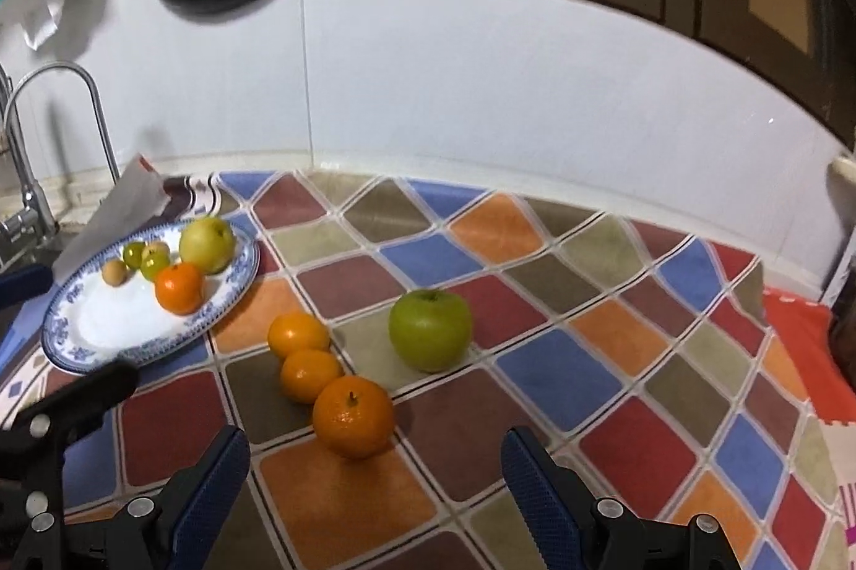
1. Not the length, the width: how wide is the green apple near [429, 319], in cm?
4.7 cm
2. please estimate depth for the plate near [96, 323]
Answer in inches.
10.5 in
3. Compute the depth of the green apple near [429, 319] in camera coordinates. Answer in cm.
20.6 cm
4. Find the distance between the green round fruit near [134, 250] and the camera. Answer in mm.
314 mm
